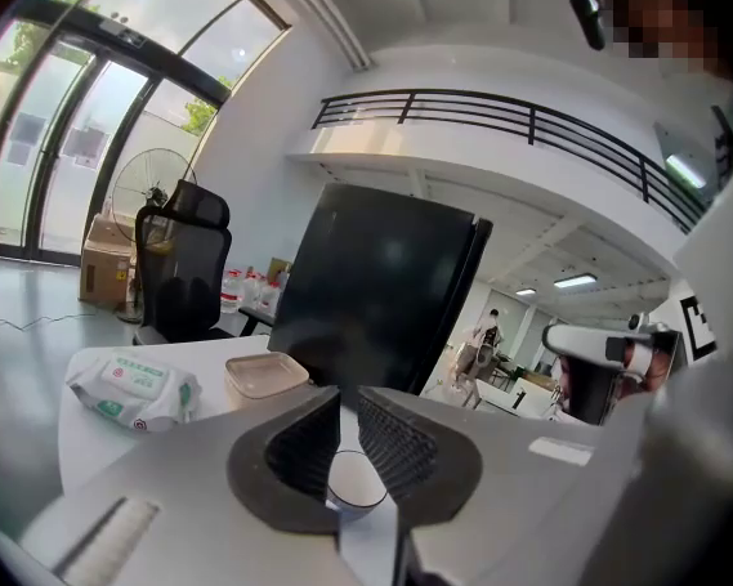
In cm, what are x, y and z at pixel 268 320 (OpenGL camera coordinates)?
(-49.4, -13.9, -90.6)

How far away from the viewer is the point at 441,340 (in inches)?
13.38

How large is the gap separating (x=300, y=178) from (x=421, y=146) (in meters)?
2.08

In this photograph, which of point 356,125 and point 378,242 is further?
point 356,125

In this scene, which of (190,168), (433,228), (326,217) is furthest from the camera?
(190,168)

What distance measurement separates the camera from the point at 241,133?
1776 millimetres

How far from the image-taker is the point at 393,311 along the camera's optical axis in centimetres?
36.0

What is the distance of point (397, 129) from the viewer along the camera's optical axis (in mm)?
1815

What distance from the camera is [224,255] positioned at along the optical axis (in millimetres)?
861

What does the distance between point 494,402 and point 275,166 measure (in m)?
3.84

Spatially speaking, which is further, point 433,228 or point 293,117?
point 293,117

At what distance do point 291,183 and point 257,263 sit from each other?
4.670 feet

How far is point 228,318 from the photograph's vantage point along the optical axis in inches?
78.58

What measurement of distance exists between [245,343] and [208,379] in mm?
189

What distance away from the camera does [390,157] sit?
1844 mm

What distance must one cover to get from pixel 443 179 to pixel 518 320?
480.6cm

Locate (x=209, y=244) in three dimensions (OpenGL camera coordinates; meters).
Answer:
(-0.755, 0.238, -0.753)

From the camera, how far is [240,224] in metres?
2.33

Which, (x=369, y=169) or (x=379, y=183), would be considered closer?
(x=369, y=169)

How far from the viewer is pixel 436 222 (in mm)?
341

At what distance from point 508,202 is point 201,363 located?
303.9 centimetres

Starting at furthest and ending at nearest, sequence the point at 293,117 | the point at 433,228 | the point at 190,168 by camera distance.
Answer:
1. the point at 293,117
2. the point at 190,168
3. the point at 433,228

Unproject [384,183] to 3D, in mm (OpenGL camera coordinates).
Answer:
(314, 1792, -2924)
